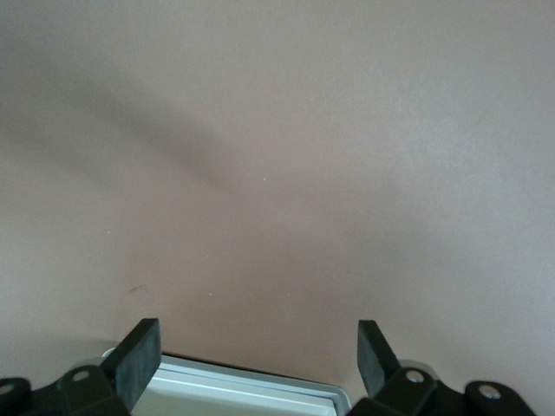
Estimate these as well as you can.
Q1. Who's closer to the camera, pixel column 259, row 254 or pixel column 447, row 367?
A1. pixel column 259, row 254

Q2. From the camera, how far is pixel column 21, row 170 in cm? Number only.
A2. 29.4

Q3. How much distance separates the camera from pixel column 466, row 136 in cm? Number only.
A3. 29.8

